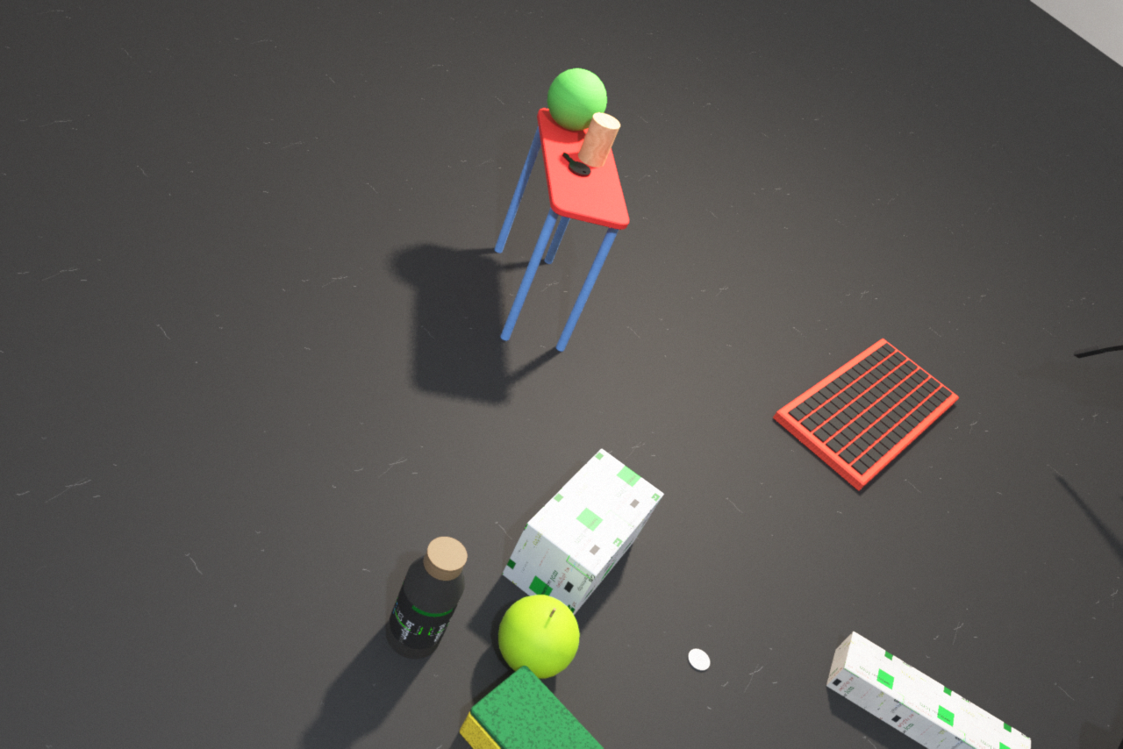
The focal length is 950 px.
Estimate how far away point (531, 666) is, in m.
0.743
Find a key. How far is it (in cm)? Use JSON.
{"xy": [577, 167], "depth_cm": 101.1}
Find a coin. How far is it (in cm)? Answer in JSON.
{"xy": [698, 659], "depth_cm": 84.3}
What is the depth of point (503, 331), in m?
1.073
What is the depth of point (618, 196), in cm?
100.3
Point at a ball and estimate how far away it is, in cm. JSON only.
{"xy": [575, 98], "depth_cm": 102.7}
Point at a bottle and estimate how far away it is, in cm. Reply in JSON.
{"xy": [427, 599], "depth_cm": 70.2}
